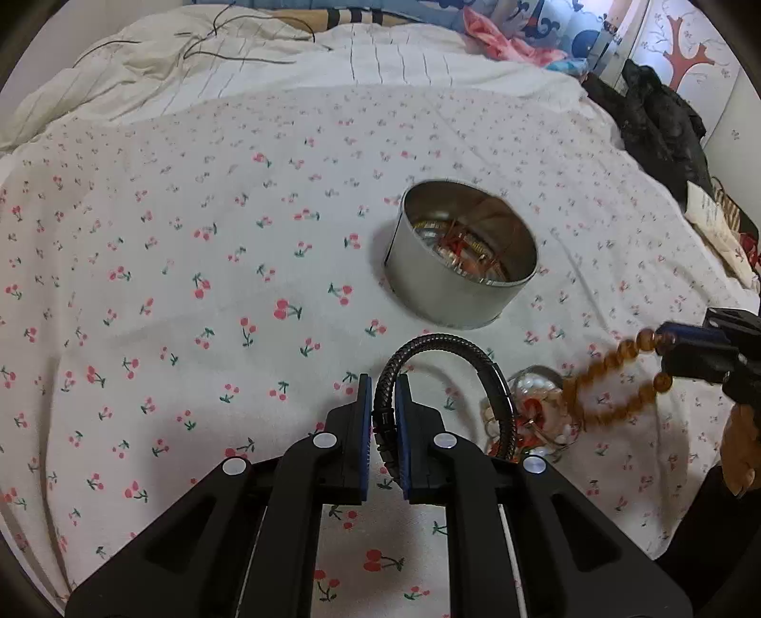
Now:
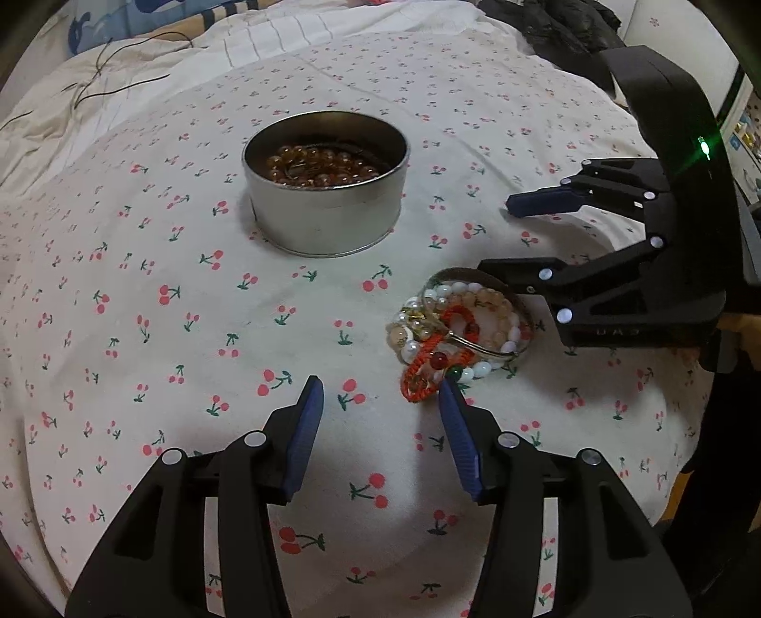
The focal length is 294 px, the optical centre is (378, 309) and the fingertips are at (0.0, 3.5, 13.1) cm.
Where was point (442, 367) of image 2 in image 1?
[519, 446]
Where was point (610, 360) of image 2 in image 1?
[625, 464]
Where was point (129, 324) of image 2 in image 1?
[231, 322]
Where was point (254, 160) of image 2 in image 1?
[413, 218]
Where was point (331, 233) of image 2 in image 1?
[457, 309]
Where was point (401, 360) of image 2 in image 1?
[486, 432]
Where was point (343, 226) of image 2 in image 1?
[469, 306]
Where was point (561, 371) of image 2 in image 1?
[590, 466]
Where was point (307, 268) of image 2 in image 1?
[429, 333]
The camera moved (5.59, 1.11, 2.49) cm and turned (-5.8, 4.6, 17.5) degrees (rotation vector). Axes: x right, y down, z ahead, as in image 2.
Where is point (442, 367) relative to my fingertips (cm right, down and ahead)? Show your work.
In image 1: (519, 446)
Lens distortion: too large to triangulate
Depth ≈ 12.8 cm
Right of the camera = (x - centre x) × depth / focal length = (442 - 378) × 12.8 / 294 = 2.8 cm
Down from the camera = (y - centre y) × depth / focal length = (367 - 309) × 12.8 / 294 = 2.5 cm
Offset = (right, down, depth) - fingertips = (2.8, 2.5, 12.8) - (0.0, 3.5, 13.1) = (2.8, -1.0, -0.3) cm
Between the fingers? maybe
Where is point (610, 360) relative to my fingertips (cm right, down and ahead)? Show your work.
In image 1: (625, 464)
Lens distortion: too large to triangulate
Depth ≈ 12.7 cm
Right of the camera ≈ 13.3 cm
Down from the camera ≈ 2.9 cm
Offset = (right, down, depth) - fingertips = (13.3, 2.9, 12.7) - (0.0, 3.5, 13.1) = (13.3, -0.6, -0.4) cm
Between the fingers? no
